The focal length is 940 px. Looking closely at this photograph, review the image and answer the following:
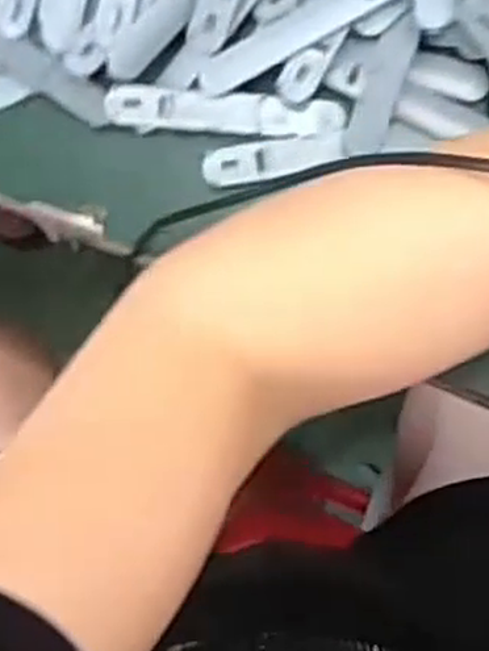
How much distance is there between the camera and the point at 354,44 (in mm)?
395

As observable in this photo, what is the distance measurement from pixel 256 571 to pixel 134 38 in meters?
0.255

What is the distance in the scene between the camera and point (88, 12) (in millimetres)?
400

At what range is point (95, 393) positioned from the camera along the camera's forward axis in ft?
0.865

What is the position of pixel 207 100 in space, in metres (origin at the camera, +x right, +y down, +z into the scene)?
(-0.015, -0.089, 0.399)

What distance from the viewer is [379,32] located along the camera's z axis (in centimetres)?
39.3

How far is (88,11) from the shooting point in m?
0.401

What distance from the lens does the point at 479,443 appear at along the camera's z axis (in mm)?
532

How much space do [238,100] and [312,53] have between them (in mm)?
34

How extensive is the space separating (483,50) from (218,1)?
105mm

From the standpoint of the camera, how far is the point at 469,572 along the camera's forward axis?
1.710 ft

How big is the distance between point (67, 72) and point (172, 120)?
0.155ft

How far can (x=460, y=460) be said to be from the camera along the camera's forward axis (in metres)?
0.546

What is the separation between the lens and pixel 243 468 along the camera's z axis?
0.290 m

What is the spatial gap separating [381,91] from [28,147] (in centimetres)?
14.9

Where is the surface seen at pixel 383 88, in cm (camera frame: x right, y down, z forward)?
(5.4, -9.0, 38.6)

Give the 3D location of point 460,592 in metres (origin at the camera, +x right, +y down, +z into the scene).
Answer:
(0.124, 0.153, 0.521)

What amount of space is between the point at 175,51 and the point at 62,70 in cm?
4.7
